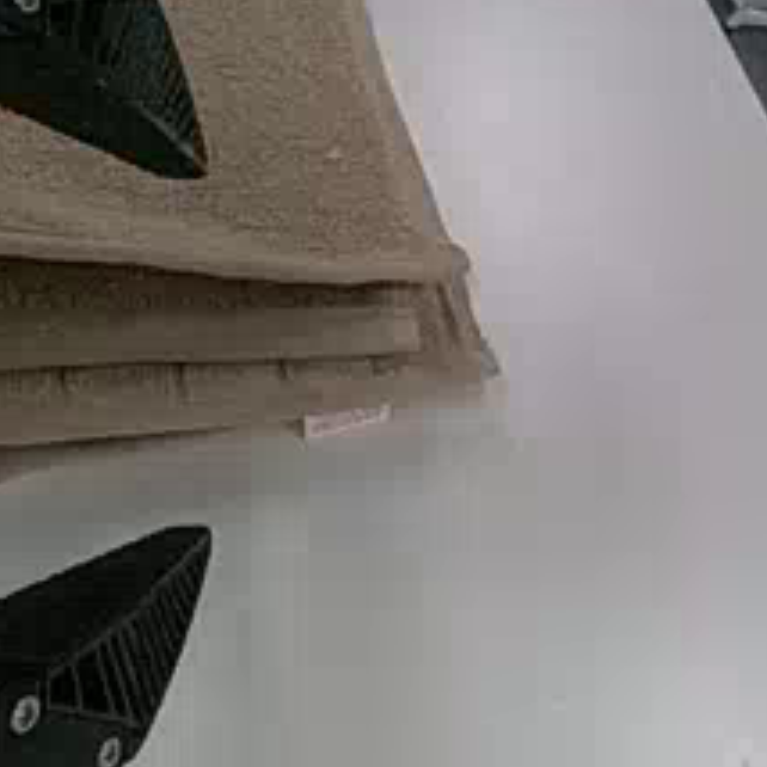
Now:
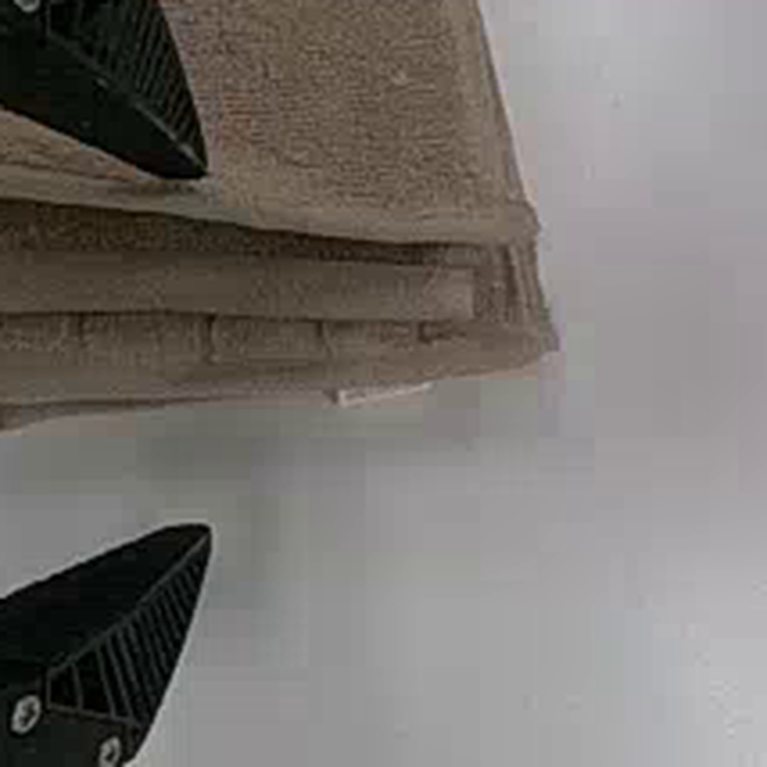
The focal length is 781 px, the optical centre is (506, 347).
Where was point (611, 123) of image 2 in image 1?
[518, 185]
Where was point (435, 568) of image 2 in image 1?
[409, 579]
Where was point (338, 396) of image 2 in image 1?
[305, 427]
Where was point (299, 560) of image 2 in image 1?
[281, 583]
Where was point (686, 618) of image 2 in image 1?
[646, 605]
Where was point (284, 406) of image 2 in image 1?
[255, 444]
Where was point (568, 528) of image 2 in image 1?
[527, 533]
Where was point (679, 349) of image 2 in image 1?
[604, 369]
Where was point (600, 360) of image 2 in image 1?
[536, 383]
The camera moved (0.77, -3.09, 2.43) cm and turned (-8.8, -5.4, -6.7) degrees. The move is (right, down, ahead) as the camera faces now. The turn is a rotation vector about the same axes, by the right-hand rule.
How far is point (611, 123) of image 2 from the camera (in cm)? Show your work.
Same point in image 1: (518, 185)
Lens distortion: small
Without the rotation = (518, 185) rotated by (8.8, 5.4, 6.7) degrees = (621, 60)
Shift in y = 60 − 123 = -63 px
Pixels from centre = 60 − 347 = -287 px
Depth = (focal length × move down − pixels from centre × move ahead) / shift = (781 × (-3.09) − (-287) × 2.43) / (-63) = (-2413.29 − (-697.41)) / (-63) = -1715.88 / (-63) = 27.2 cm
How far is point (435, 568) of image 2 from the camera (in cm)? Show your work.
Same point in image 1: (409, 579)
Lens distortion: small
Without the rotation = (409, 579) rotated by (8.8, 5.4, 6.7) degrees = (466, 444)
Shift in y = 444 − 568 = -124 px
Pixels from centre = 444 − 347 = 97 px
Depth = (focal length × move down − pixels from centre × move ahead) / shift = (781 × (-3.09) − 97 × 2.43) / (-124) = (-2413.29 − 235.71) / (-124) = -2649 / (-124) = 21.4 cm
